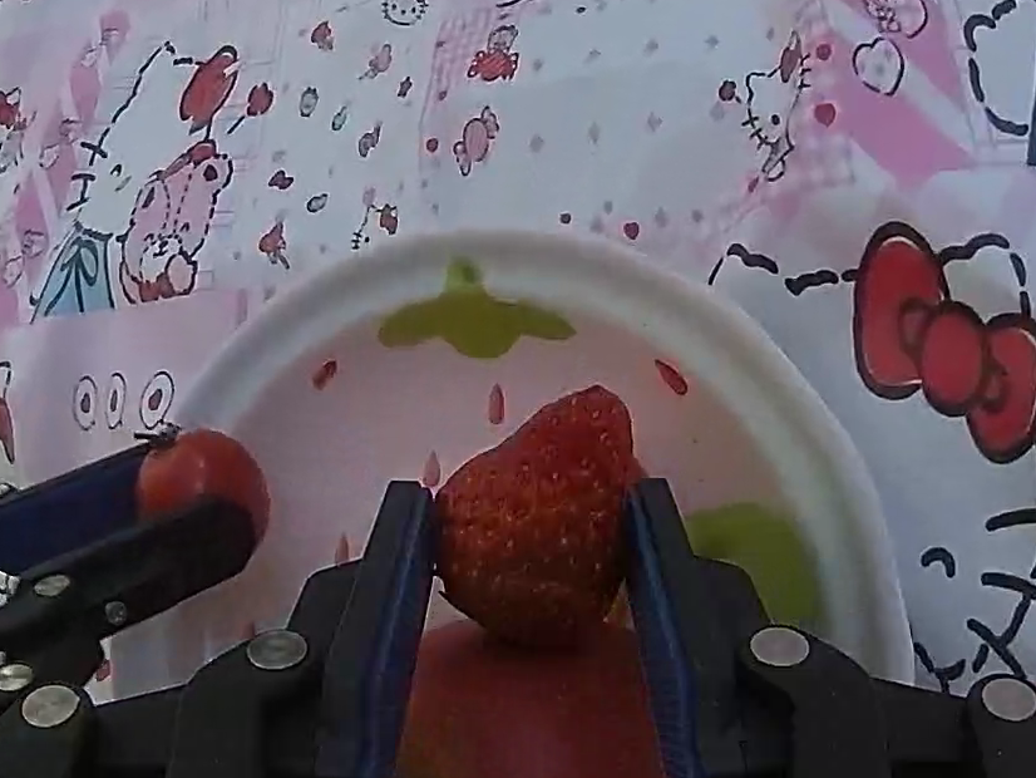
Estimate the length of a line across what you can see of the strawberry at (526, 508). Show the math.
Physical size: about 2.8 cm
Edges: (439, 491), (620, 527)
Apparent size = sqrt((620 - 439)^2 + (527 - 491)^2) = 185 px
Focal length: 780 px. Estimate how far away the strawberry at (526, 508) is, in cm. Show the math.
Distance from the camera = focal length * physical size / apparent size = 780 * 2.8 / 185 = 11.8 cm
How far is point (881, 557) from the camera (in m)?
0.12
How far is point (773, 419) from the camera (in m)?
0.14
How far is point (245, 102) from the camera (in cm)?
25.9
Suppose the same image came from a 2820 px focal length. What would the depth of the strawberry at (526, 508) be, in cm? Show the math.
Distance from the camera = focal length * physical size / apparent size = 2820 * 2.8 / 185 = 42.7 cm
